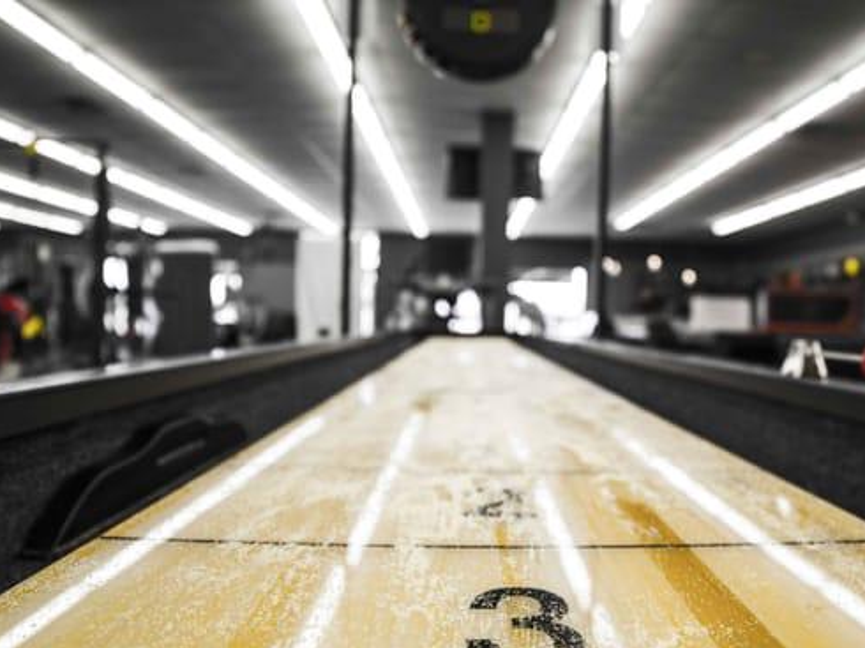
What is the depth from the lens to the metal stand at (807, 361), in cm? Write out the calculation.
Edge pixels: (779, 368), (827, 368)
True size parallel to the image plane ≈ 10.8 cm
Size in pixels = 827 - 779 = 48 px
Focal length ≈ 670 px
Distance from the camera = focal length * true size / size in pixels = 670 * 10.8 / 48 = 150.8 cm
